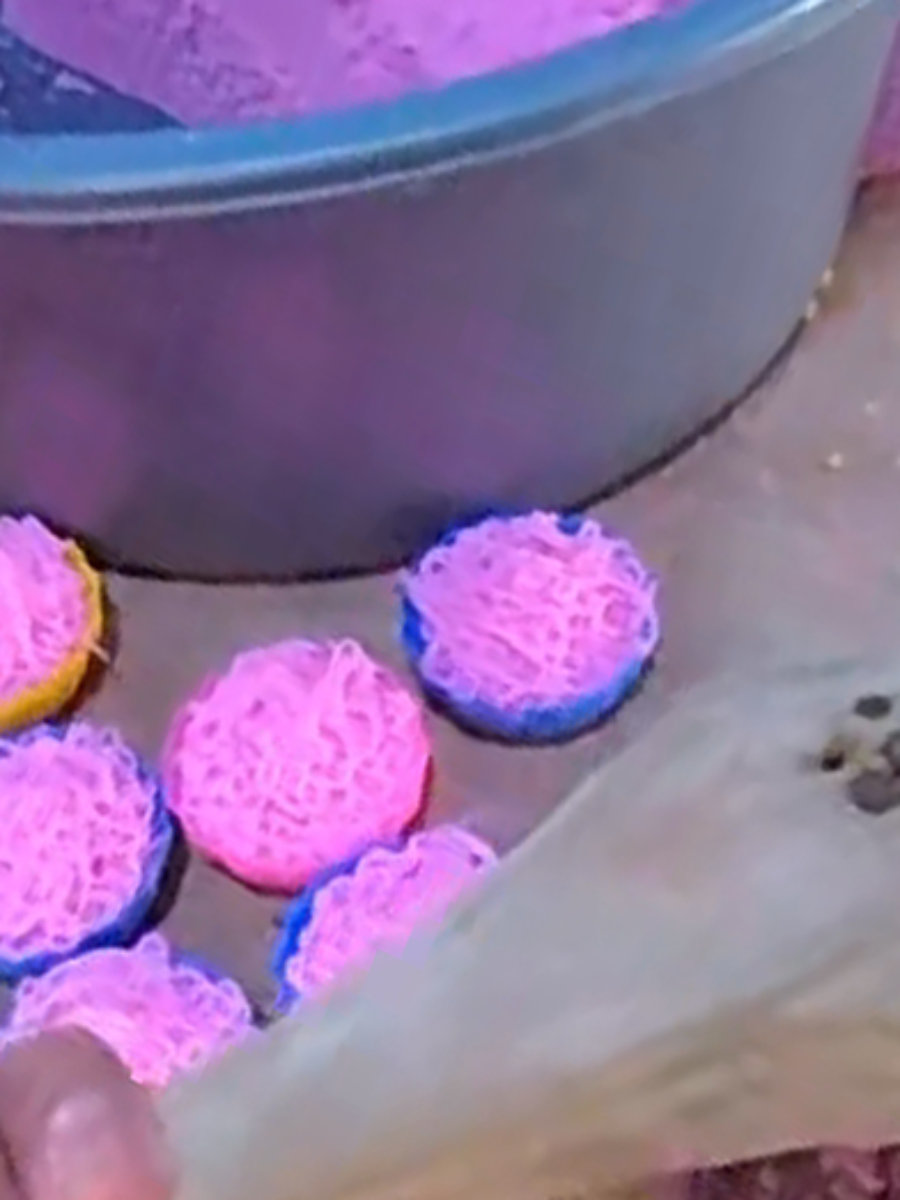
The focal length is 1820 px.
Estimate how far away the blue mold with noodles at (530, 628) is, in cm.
45.7
